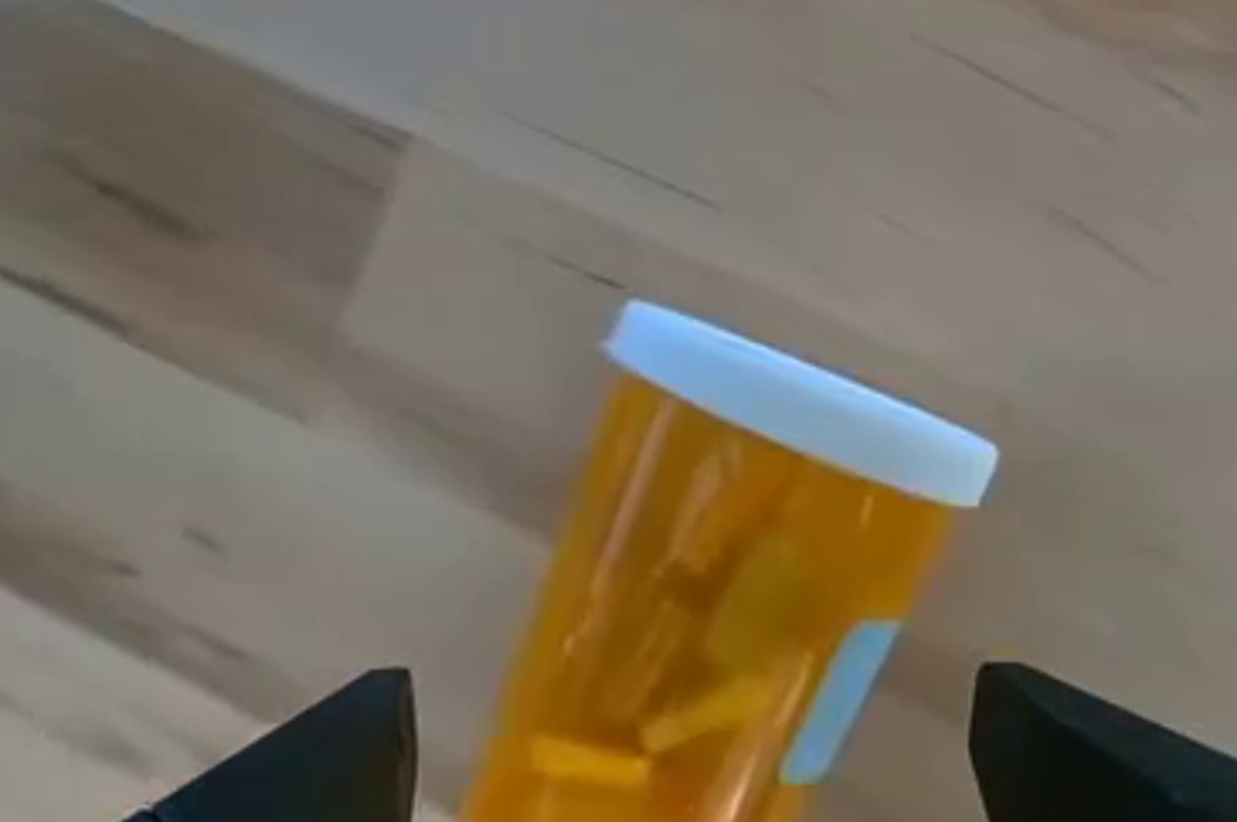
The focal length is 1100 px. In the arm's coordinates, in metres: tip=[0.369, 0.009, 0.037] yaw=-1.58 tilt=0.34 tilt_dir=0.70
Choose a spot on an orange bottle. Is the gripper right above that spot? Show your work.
Orange bottle: at (732, 670)
Going straight down, the gripper lands at: (725, 678)
Error right in the image ≈ 0.001 m
Error up in the image ≈ 0.001 m
Image right, in the arm's axes = (cos(yaw), sin(yaw)) = (cos(-1.58), sin(-1.58)) = (-0.009, -1.000)
Image up, in the arm's axes = (-sin(yaw), cos(yaw)) = (1.000, -0.009)
Move = error right * image right + error up * image up = 0.001 * (-0.009, -1.000) + 0.001 * (1.000, -0.009) = (0.001, -0.001) m
Goal = tip + move = (0.369, 0.009) + (0.001, -0.001) = (0.370, 0.008) m
Length of the move = sqrt(0.001^2 + (-0.001)^2) = 0.001 m
Lined up (within 0.02 m)? 0.001 < 0.02, so yes
